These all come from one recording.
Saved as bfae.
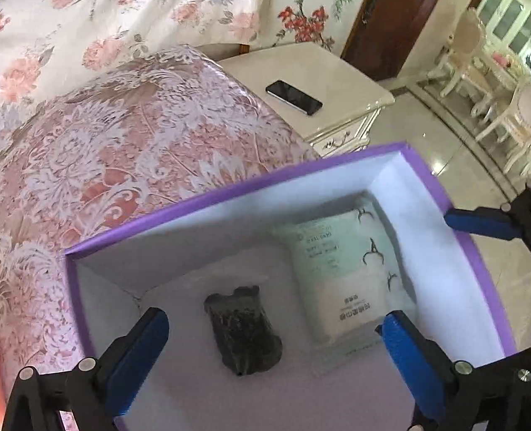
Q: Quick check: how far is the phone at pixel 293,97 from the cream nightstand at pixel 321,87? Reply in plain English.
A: My estimate is 144 millimetres.
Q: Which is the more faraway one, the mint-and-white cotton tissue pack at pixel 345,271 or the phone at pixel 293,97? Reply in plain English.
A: The phone sits farther back.
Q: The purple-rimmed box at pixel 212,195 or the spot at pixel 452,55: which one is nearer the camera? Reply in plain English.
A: Closer: the purple-rimmed box at pixel 212,195
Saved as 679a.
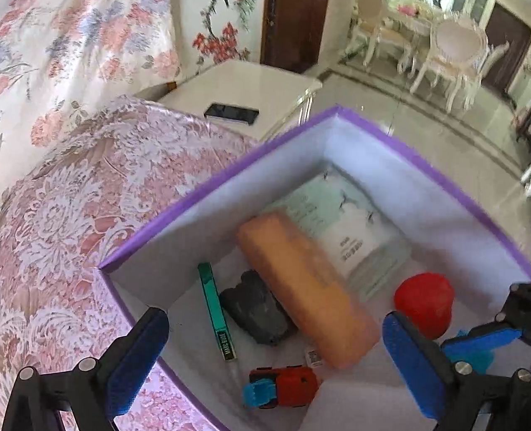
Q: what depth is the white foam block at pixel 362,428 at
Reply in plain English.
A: That's 123 millimetres.
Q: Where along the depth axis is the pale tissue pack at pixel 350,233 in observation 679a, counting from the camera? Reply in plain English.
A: Maybe 221 millimetres.
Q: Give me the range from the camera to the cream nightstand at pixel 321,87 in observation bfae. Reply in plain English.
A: 774 millimetres or so.
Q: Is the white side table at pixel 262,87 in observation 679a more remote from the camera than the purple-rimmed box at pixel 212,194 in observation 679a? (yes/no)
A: yes
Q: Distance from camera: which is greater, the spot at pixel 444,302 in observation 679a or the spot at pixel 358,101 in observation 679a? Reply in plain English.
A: The spot at pixel 358,101 in observation 679a sits farther back.
